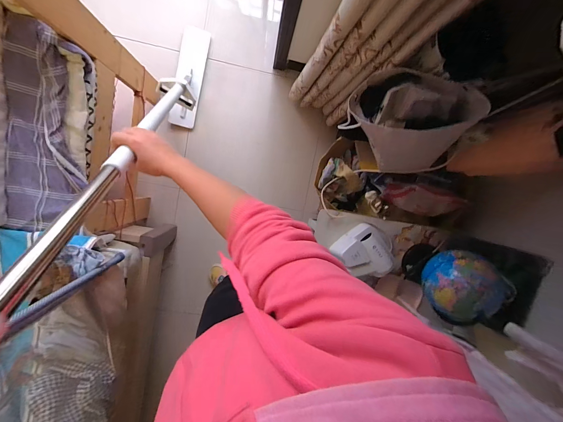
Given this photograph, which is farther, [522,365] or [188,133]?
[188,133]

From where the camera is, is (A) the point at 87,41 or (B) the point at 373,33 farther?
(A) the point at 87,41

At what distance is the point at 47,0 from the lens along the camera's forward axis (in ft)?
1.761

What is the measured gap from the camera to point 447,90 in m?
0.628

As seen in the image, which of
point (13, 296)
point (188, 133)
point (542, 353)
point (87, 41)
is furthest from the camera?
point (188, 133)

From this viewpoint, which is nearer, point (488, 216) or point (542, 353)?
point (542, 353)

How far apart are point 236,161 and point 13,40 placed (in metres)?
0.815

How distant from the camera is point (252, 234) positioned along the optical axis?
0.314m

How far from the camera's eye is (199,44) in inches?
44.25

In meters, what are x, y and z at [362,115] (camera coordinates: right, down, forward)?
(0.212, -0.250, 0.683)

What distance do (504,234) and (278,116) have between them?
1.004 metres

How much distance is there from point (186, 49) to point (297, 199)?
0.819 m

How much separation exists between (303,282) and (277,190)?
108.9 centimetres

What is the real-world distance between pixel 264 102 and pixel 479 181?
97.4cm

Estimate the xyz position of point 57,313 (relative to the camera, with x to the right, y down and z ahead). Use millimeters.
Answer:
(-504, 231, 584)

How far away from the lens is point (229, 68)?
1188 mm

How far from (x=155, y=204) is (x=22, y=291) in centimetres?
106.1

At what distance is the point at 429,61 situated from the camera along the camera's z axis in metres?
0.587

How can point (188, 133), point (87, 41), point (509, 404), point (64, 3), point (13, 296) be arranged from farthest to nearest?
1. point (188, 133)
2. point (87, 41)
3. point (64, 3)
4. point (509, 404)
5. point (13, 296)

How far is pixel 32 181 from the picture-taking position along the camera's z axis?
68.6 cm

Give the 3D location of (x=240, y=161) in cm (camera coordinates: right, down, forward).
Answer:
(-20.9, -25.1, 131.3)

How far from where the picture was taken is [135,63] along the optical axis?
0.919 meters

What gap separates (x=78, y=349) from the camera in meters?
0.625
